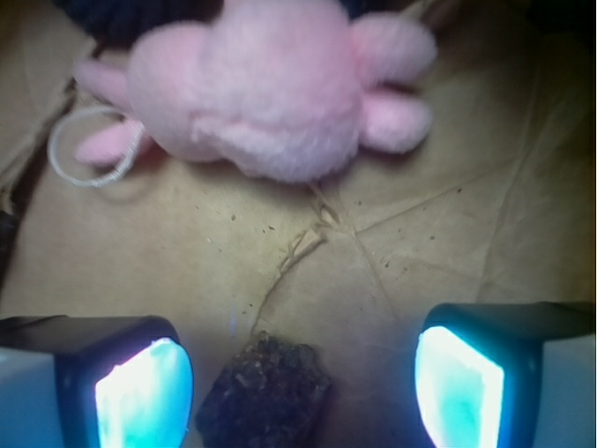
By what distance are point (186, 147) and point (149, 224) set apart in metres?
0.04

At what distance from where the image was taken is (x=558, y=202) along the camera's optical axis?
80 millimetres

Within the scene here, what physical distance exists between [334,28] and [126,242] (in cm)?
9.2

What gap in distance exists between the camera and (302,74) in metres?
0.06

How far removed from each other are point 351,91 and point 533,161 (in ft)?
0.20

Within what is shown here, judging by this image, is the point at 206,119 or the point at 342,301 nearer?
the point at 206,119

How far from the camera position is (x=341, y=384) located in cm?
9.3

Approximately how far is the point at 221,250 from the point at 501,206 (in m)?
0.09

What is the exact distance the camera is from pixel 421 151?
9.0cm

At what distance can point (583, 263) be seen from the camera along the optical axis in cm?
7.7

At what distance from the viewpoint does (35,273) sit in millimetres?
109

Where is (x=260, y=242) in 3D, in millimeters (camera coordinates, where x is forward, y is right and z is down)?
(100, -8, 4)

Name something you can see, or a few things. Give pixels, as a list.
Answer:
- rock (266,391)

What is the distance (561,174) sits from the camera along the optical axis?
80 millimetres

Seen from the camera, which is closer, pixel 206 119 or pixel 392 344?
pixel 206 119

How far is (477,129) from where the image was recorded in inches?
3.45

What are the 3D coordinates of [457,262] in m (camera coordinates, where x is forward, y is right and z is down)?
(0.089, 0.051, 0.010)
